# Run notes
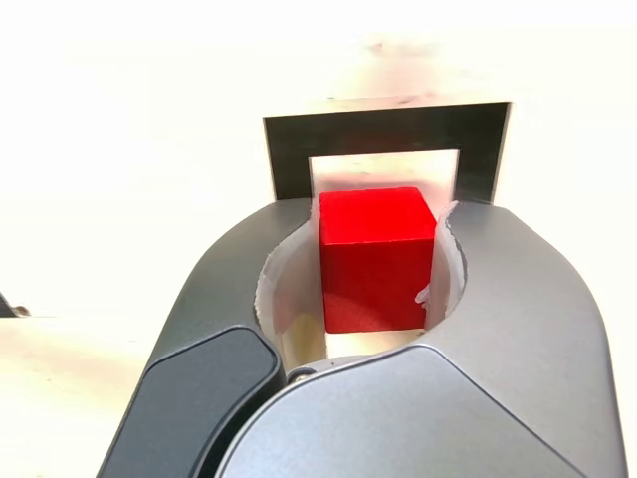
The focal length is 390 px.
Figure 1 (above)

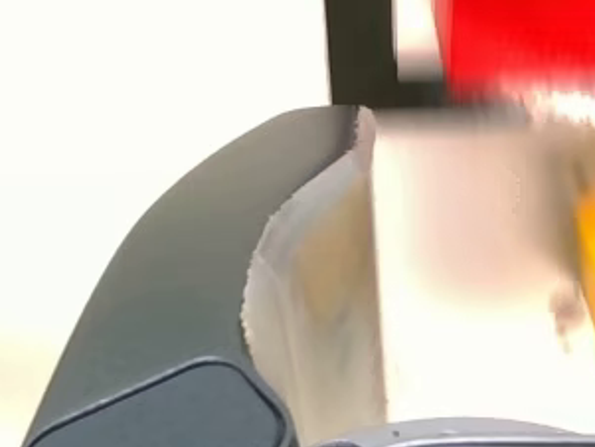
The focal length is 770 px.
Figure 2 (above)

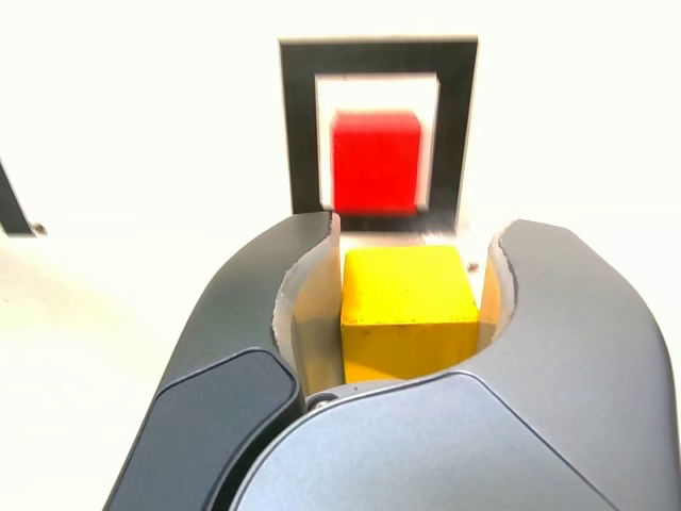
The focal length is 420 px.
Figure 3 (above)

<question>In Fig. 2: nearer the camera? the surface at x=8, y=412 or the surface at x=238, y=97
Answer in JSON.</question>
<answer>{"estimate": "surface at x=238, y=97"}</answer>
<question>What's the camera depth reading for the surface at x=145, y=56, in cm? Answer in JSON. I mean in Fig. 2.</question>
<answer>{"estimate_cm": 19.5}</answer>
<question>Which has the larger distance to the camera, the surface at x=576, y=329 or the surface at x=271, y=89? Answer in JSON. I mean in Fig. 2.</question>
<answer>{"estimate": "surface at x=576, y=329"}</answer>
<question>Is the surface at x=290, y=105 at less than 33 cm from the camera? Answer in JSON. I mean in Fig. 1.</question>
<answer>{"estimate": true}</answer>
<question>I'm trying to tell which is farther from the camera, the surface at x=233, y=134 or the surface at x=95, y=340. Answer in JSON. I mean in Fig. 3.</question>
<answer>{"estimate": "surface at x=95, y=340"}</answer>
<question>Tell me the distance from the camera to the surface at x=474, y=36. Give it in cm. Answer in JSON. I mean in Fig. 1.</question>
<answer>{"estimate_cm": 12.8}</answer>
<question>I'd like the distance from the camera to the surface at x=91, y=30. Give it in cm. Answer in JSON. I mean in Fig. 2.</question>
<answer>{"estimate_cm": 19.2}</answer>
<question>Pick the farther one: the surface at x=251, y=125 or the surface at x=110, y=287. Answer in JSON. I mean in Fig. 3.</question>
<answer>{"estimate": "surface at x=110, y=287"}</answer>
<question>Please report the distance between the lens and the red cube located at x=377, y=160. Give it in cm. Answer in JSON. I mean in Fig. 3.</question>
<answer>{"estimate_cm": 19.6}</answer>
